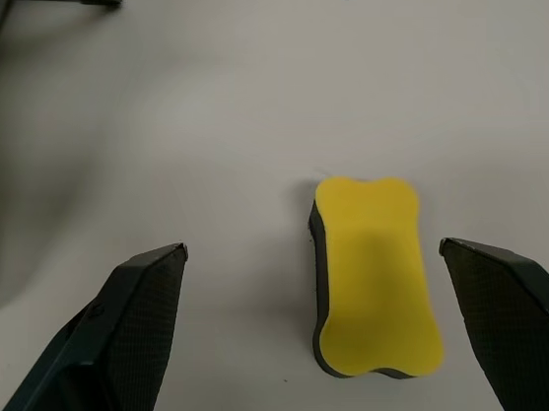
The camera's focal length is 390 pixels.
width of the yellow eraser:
38 mm.
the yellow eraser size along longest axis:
69 mm.
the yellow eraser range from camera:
134 mm.
